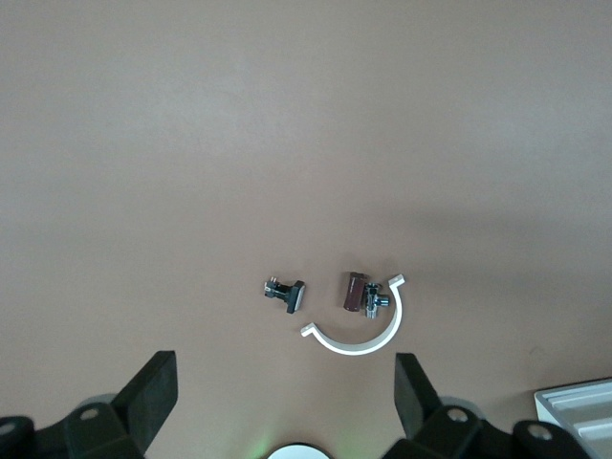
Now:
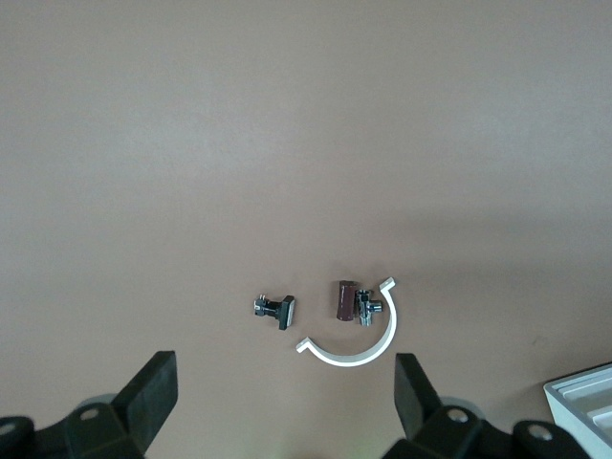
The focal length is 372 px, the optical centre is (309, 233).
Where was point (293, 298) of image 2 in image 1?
[303, 284]
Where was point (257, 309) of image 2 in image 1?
[267, 290]
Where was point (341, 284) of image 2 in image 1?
[352, 275]
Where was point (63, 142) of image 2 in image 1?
[92, 106]
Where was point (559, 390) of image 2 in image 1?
[549, 400]
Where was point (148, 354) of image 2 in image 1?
[156, 322]
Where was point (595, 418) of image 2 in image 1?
[580, 430]
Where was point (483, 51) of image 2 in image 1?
[521, 59]
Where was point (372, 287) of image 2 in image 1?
[381, 281]
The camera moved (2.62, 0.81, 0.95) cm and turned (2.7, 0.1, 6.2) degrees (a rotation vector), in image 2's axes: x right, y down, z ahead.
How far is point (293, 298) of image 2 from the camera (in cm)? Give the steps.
Same point in image 1: (303, 284)
Lens distortion: small
Corrected for the turn = (303, 284) rotated by (-2.7, -0.1, -6.2) degrees = (309, 302)
Parallax in x = 309 - 293 = 16 px
Pixels from centre = 309 - 309 = 0 px
Depth = (focal length * move right - pixels from centre * move ahead) / parallax = (372 * 2.62 - 0 * 0.95) / 16 = (974.64 - 0) / 16 = 974.64 / 16 = 60.9 cm
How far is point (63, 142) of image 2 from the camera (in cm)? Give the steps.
Same point in image 1: (92, 106)
Lens distortion: small
Corrected for the turn = (92, 106) rotated by (-2.7, -0.1, -6.2) degrees = (83, 149)
Parallax in x = 83 - 63 = 20 px
Pixels from centre = 83 - 309 = -226 px
Depth = (focal length * move right - pixels from centre * move ahead) / parallax = (372 * 2.62 - (-226) * 0.95) / 20 = (974.64 - (-214.7)) / 20 = 1189.34 / 20 = 59.5 cm
